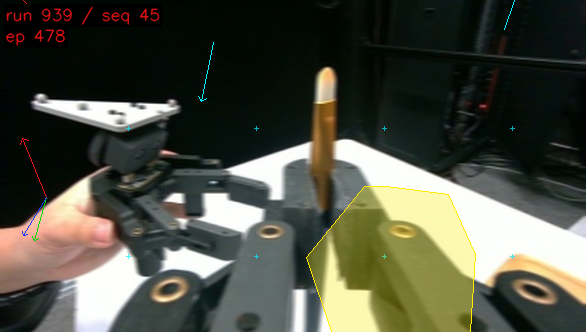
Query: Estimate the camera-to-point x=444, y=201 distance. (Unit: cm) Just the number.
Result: 50.8
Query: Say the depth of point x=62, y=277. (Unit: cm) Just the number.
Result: 26.4
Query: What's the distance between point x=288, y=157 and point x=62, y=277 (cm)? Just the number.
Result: 44.9
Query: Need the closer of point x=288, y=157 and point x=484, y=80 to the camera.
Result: point x=288, y=157
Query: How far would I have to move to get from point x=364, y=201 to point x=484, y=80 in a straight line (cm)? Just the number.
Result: 215.2
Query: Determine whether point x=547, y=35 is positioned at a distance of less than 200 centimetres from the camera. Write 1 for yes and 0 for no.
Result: 1
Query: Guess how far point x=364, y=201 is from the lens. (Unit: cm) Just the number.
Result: 7.4
